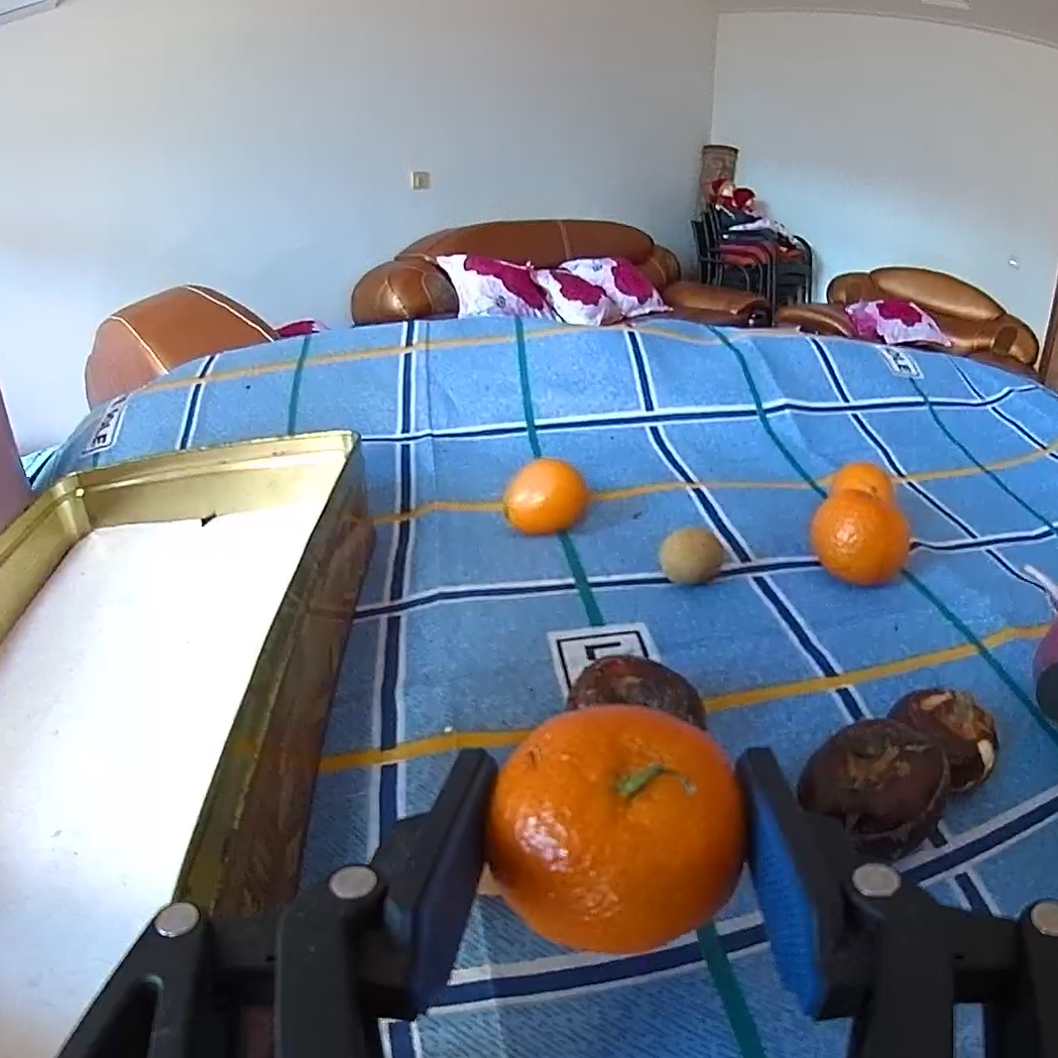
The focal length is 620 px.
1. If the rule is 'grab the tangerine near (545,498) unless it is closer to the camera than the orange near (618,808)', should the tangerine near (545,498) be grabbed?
Yes
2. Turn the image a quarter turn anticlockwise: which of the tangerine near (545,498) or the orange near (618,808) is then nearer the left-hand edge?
The tangerine
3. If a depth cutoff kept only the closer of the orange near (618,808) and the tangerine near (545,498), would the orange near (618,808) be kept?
Yes
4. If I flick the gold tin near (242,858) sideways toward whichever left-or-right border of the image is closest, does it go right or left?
Left
